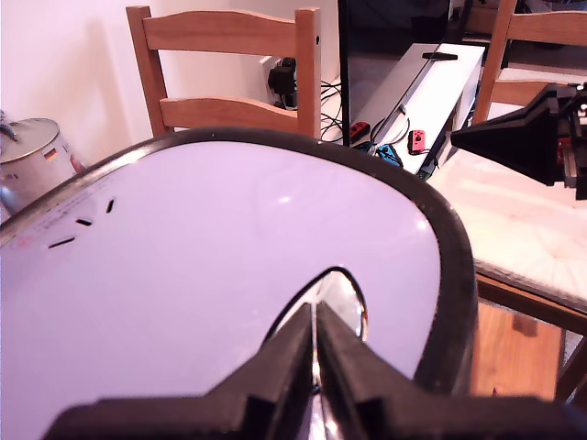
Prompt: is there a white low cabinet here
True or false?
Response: true

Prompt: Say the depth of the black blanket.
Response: black blanket not visible

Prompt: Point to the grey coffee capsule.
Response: no grey coffee capsule in view

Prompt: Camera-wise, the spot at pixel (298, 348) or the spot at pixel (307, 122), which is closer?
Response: the spot at pixel (298, 348)

